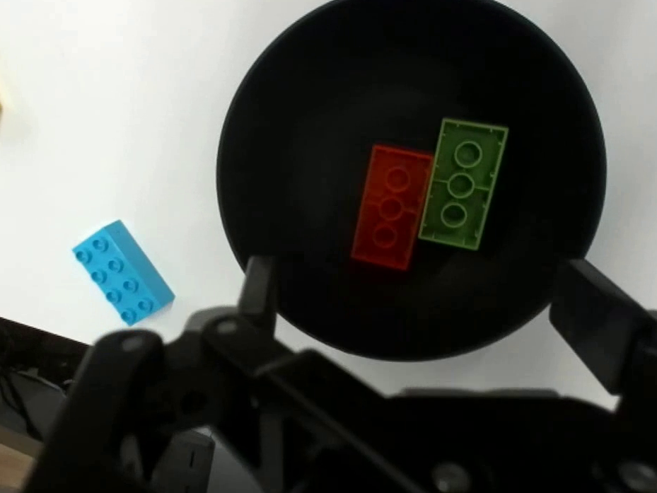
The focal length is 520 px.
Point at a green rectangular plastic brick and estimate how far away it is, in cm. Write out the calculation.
Location: (471, 141)
Endpoints: (449, 244), (475, 123)
Apparent size = sqrt((475 - 449)^2 + (244 - 123)^2) = 124 px
Real size: about 6.3 cm
Depth = focal length * real size / apparent size = 520 * 6.3 / 124 = 26.4 cm
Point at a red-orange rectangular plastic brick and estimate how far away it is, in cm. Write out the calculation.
Location: (398, 175)
Endpoints: (380, 264), (404, 149)
Apparent size = sqrt((404 - 380)^2 + (264 - 149)^2) = 117 px
Real size: about 6.4 cm
Depth = focal length * real size / apparent size = 520 * 6.4 / 117 = 28.4 cm
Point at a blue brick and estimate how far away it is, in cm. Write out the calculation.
Location: (115, 262)
Endpoints: (94, 233), (151, 313)
Apparent size = sqrt((151 - 94)^2 + (313 - 233)^2) = 98 px
Real size: about 6.2 cm
Depth = focal length * real size / apparent size = 520 * 6.2 / 98 = 32.9 cm
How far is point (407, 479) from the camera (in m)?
0.068
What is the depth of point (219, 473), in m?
1.085
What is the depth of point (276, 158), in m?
0.275
